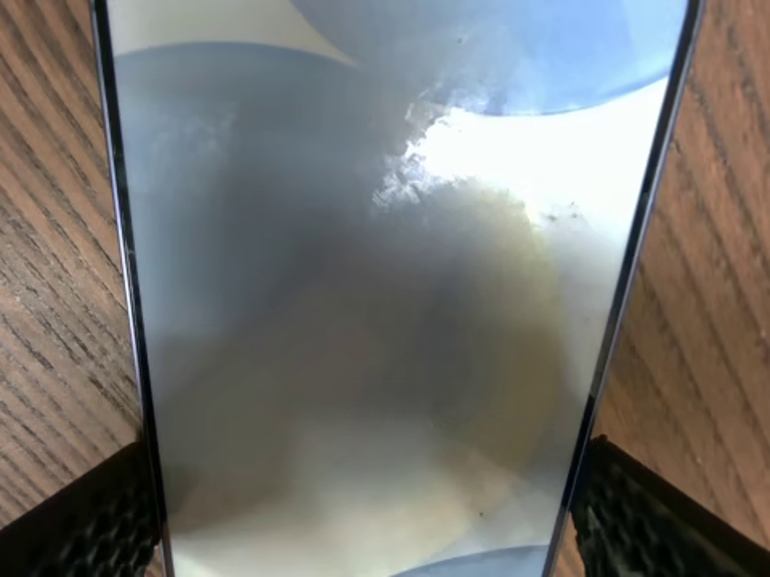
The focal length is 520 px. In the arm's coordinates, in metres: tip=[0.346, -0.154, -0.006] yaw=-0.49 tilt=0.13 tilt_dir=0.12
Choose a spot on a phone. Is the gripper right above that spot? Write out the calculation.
Phone: pixel (387, 157)
Spot straight below the gripper: (348, 471)
Gap right in the picture ≈ 0.006 m
Gap up in the picture ≈ 0.057 m
Picture right, in the arm's axes = (cos(yaw), sin(yaw)) = (cos(-0.49), sin(-0.49)) = (0.882, -0.471)
Picture up, in the arm's axes = (-sin(yaw), cos(yaw)) = (0.471, 0.882)
Move = gap right × picture right + gap up × picture up = 0.006 × (0.882, -0.471) + 0.057 × (0.471, 0.882) = (0.032, 0.047) m
Target = tip + move = (0.346, -0.154) + (0.032, 0.047) = (0.378, -0.107) m
Length of the move = √(0.032² + 0.047²) = 0.057 m
Lined up (within 0.02 m)? 0.057 ≥ 0.02, so no
